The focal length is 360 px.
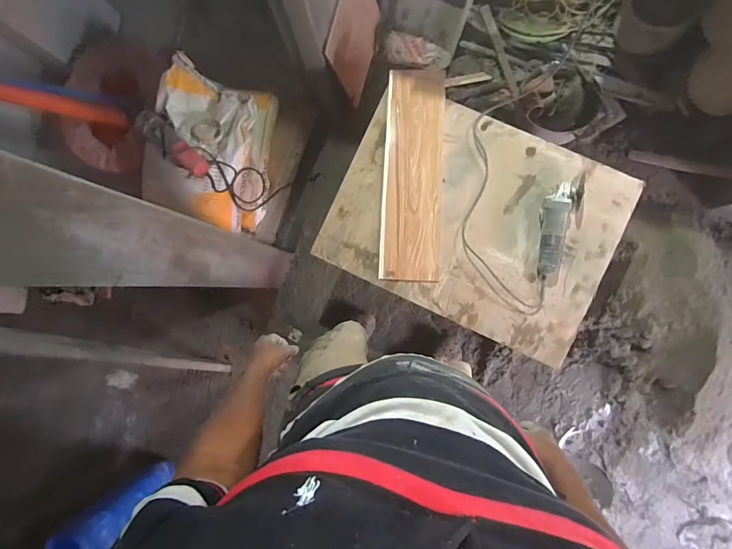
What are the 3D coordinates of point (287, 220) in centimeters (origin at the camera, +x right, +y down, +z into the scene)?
(-33.8, -23.2, 156.4)

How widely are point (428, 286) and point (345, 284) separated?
20.84 inches

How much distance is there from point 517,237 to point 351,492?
976mm

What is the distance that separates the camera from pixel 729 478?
1.41 m

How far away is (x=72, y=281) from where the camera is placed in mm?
528

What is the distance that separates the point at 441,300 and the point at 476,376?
0.53 m

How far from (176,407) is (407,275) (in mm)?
1220

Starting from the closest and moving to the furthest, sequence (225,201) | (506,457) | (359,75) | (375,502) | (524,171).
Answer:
(375,502) < (506,457) < (524,171) < (225,201) < (359,75)

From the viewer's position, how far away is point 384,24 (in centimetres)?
151.1

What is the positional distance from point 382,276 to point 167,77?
103.1 centimetres

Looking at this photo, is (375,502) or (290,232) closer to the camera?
(375,502)

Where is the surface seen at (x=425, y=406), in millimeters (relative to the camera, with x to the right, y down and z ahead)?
(58, 128, 352)

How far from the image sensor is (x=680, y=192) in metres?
1.41

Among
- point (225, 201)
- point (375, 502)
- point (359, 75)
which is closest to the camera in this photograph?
point (375, 502)

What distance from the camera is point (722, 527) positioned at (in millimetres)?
1385

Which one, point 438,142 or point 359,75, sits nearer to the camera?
point 438,142

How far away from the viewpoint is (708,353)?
1226 millimetres

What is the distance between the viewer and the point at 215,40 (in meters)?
1.26

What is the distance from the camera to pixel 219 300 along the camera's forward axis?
1612 mm

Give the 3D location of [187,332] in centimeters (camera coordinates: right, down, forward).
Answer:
(-80.0, 26.1, 162.6)

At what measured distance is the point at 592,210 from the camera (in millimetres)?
1056

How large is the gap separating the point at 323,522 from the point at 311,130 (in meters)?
1.45

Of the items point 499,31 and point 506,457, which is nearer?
point 506,457
